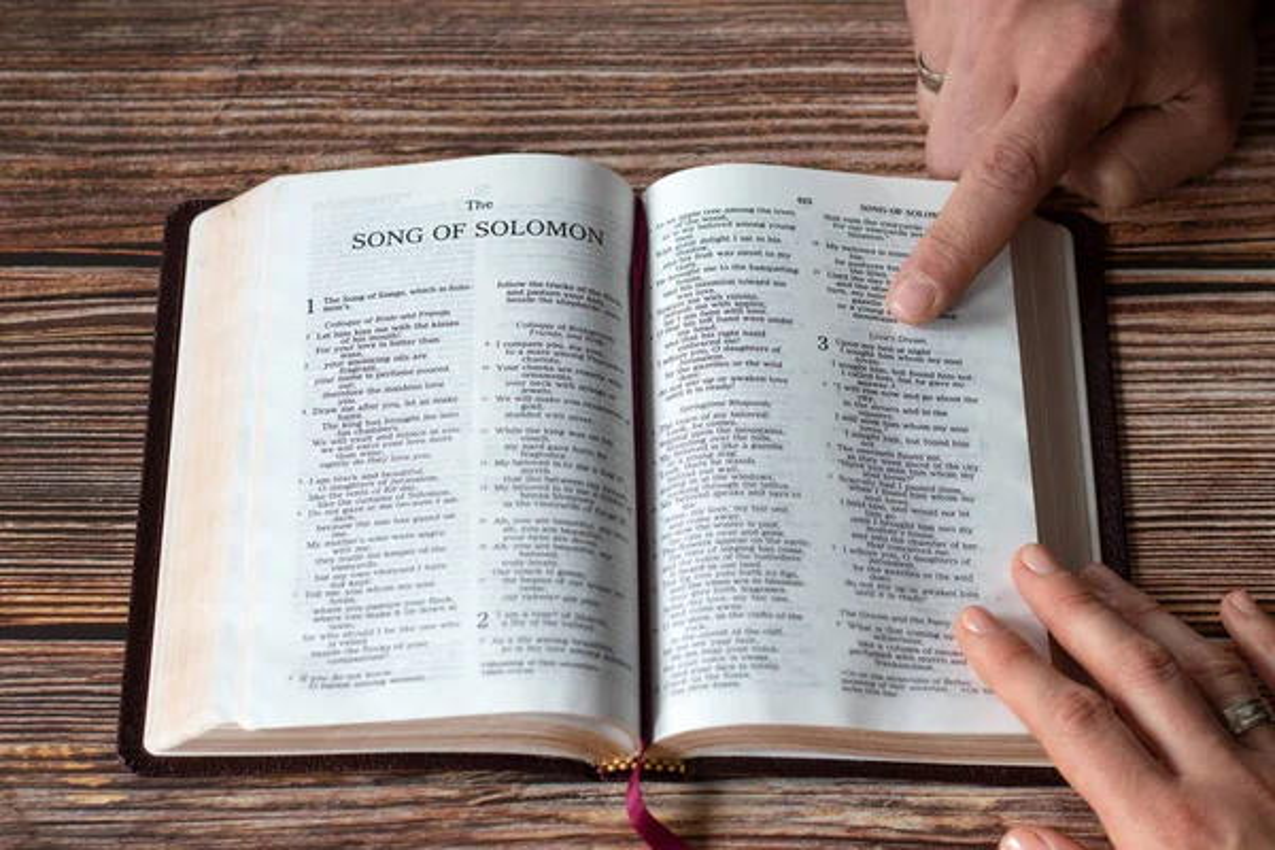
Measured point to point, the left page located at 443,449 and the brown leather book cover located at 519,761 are 3.8 in apart.
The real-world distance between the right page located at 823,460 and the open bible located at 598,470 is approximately 2.7 in.
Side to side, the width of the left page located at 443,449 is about 4.4 in.
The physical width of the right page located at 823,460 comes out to 4.6 in.
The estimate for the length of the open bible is 11.5 in.
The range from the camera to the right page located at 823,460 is 24.4 in.
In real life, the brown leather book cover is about 12.5 in long.
